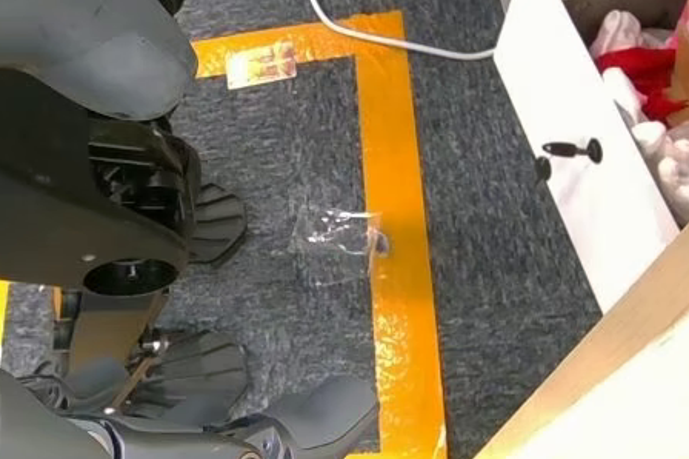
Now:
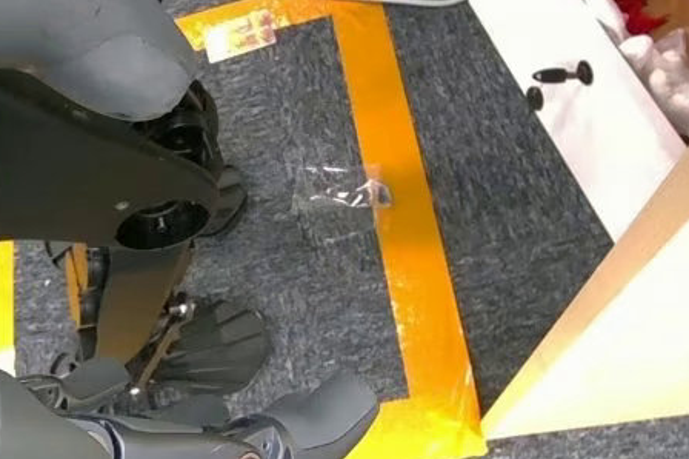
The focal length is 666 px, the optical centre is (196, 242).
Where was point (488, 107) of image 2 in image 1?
[498, 168]
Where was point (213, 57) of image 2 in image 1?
[231, 84]
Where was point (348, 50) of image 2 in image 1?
[366, 92]
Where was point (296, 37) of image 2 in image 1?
[316, 74]
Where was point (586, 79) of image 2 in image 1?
[595, 157]
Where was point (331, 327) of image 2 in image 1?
[312, 370]
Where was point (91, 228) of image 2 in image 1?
[56, 275]
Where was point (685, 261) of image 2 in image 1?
[608, 412]
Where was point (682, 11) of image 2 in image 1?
out of view
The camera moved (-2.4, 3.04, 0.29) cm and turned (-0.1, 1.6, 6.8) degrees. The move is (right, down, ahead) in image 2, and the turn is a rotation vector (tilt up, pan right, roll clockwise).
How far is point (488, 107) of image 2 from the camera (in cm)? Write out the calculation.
Same point in image 1: (498, 168)
Lens distortion: small
With the camera's turn undone = (498, 168) rotated by (0.1, -1.6, -6.8) degrees = (465, 134)
Shift in y = 134 - 107 = 27 px
Pixels from centre = 134 - 242 = -108 px
Depth = (focal length · move down - pixels from centre · move ahead) / shift = (666 · 3.04 - (-108) · 0.29) / 27 = (2024.64 - (-31.32)) / 27 = 2055.96 / 27 = 76.1 cm
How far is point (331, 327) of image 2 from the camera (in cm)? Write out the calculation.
Same point in image 1: (312, 370)
Lens distortion: small
With the camera's turn undone = (312, 370) rotated by (0.1, -1.6, -6.8) degrees = (307, 355)
Shift in y = 355 - 327 = 28 px
Pixels from centre = 355 - 242 = 113 px
Depth = (focal length · move down - pixels from centre · move ahead) / shift = (666 · 3.04 - 113 · 0.29) / 28 = (2024.64 - 32.77) / 28 = 1991.87 / 28 = 71.1 cm
